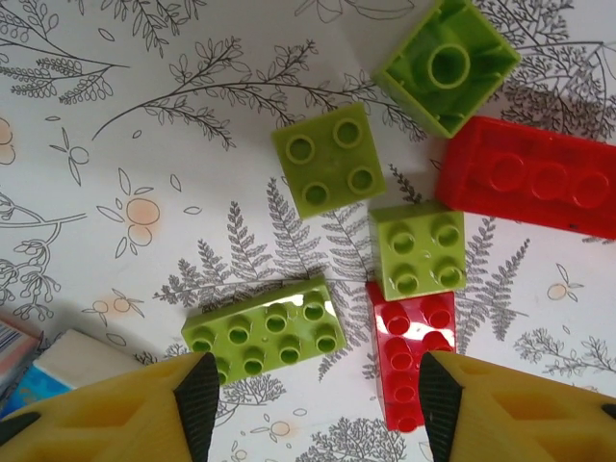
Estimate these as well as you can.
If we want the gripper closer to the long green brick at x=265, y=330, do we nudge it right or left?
left
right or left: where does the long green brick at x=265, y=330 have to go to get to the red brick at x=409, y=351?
right
